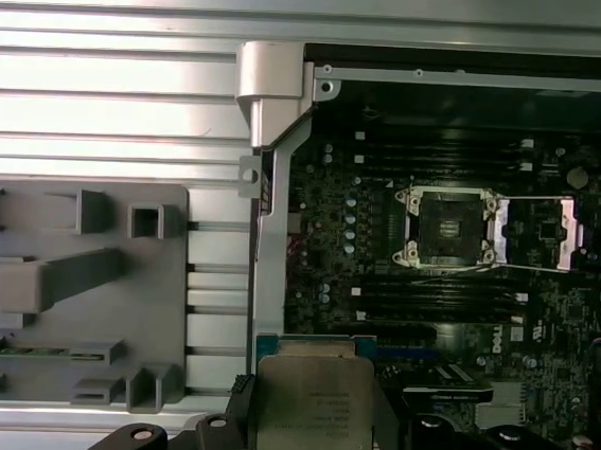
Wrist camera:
the point at [373, 430]/the point at [7, 241] closer to camera	The point at [373, 430].
lens-to-point at [180, 357] distance	39.1 cm.
depth at the point at [159, 153]	39.1 cm.
viewer distance to the point at [590, 292]	39.1 cm.
